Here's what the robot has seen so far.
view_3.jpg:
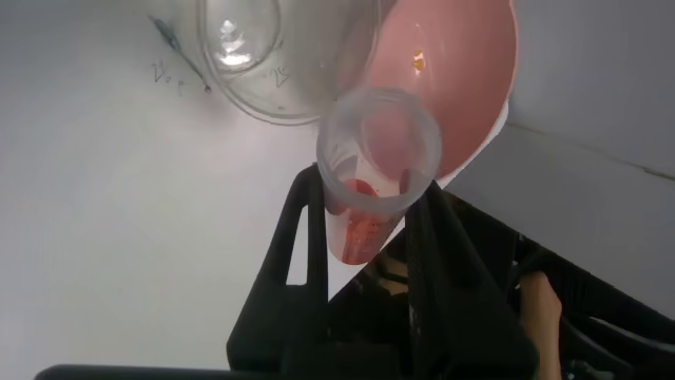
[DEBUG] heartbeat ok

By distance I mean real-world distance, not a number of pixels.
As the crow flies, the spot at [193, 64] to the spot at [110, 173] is 89 millimeters.
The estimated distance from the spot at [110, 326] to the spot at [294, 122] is 218 millimeters.
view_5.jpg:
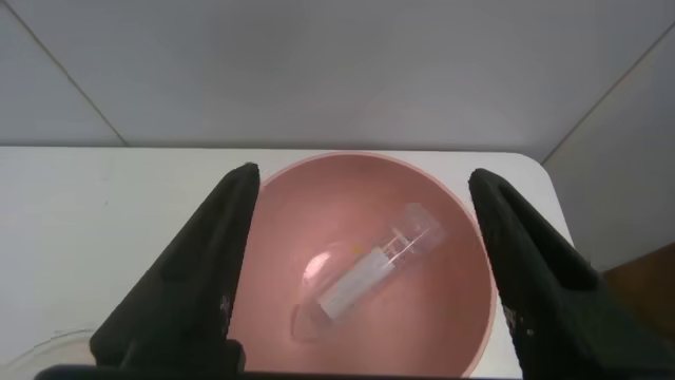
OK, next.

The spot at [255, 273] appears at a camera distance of 217 millimeters.
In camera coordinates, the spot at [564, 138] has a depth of 300 millimeters.
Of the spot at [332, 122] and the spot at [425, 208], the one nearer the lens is the spot at [425, 208].
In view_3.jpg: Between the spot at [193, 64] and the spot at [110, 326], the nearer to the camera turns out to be the spot at [193, 64].
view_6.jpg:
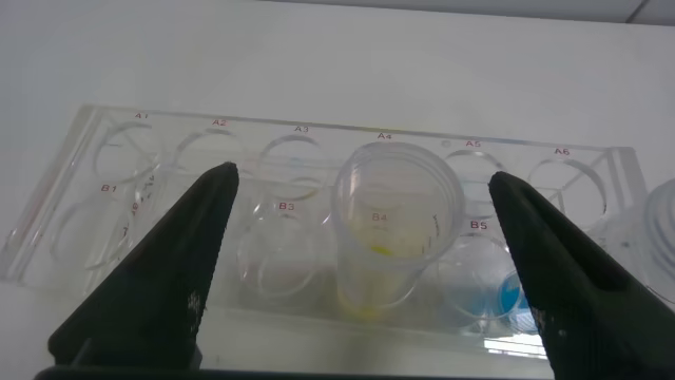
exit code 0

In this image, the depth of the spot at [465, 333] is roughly 176 millimeters.
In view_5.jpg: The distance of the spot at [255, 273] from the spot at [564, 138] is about 284 millimeters.
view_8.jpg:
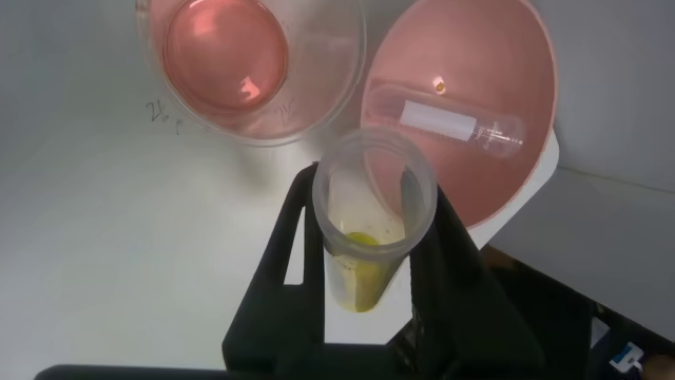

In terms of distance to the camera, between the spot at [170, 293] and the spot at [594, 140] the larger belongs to the spot at [594, 140].
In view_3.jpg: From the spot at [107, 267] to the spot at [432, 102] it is 290 millimeters.
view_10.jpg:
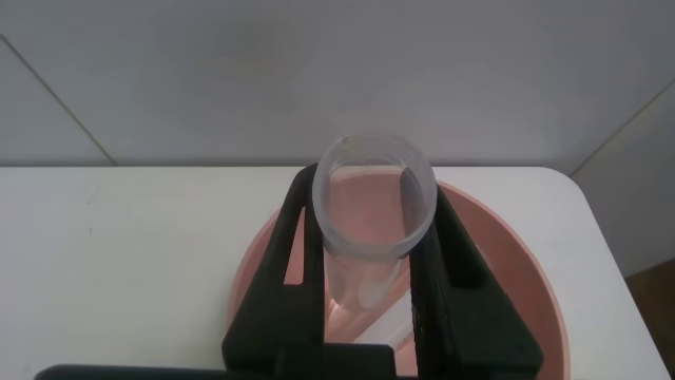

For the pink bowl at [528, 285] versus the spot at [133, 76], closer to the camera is the pink bowl at [528, 285].
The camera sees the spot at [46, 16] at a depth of 174 millimeters.
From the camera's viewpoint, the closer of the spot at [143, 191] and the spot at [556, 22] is the spot at [556, 22].
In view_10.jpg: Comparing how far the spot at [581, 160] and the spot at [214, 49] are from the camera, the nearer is the spot at [214, 49].
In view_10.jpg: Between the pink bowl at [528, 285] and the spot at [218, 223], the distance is 201 millimeters.
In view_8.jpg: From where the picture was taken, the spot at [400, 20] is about 172 millimeters away.
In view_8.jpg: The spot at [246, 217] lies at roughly 245 millimeters from the camera.
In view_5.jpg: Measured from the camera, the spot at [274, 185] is 215 millimeters away.
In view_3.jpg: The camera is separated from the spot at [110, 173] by 220 millimeters.
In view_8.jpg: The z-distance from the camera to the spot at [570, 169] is 372 millimeters.
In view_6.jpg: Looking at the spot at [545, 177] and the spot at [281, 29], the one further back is the spot at [281, 29].
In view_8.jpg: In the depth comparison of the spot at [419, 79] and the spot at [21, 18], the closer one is the spot at [21, 18].
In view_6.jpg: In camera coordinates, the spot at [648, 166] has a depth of 218 millimeters.
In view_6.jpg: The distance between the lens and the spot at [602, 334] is 68 millimeters.
